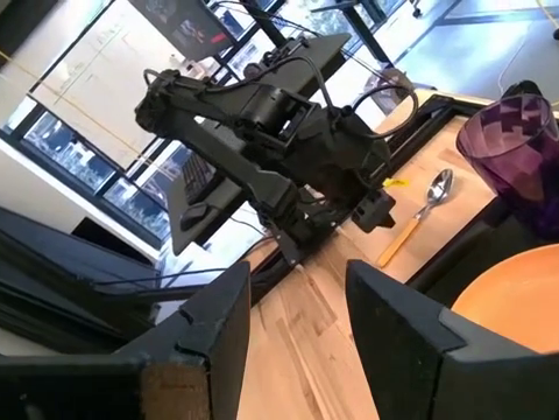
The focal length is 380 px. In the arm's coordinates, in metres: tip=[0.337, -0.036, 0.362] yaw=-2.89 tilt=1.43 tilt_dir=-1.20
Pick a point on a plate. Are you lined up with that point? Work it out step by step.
Plate: pixel (551, 305)
Where the gripper would land if lowered straight down: below the image
Offset right in the image ≈ 0.072 m
Offset up in the image ≈ 0.201 m
Image right, in the arm's axes = (cos(yaw), sin(yaw)) = (cos(-2.89), sin(-2.89)) = (-0.969, -0.249)
Image up, in the arm's axes = (-sin(yaw), cos(yaw)) = (0.249, -0.969)
Move = offset right × image right + offset up × image up = 0.072 × (-0.969, -0.249) + 0.201 × (0.249, -0.969) = (-0.020, -0.213) m
Goal = tip + move = (0.337, -0.036) + (-0.020, -0.213) = (0.317, -0.249) m
Length of the move = √((-0.020)² + (-0.213)²) = 0.214 m
Lined up (within 0.02 m)? 0.214 ≥ 0.02, so no
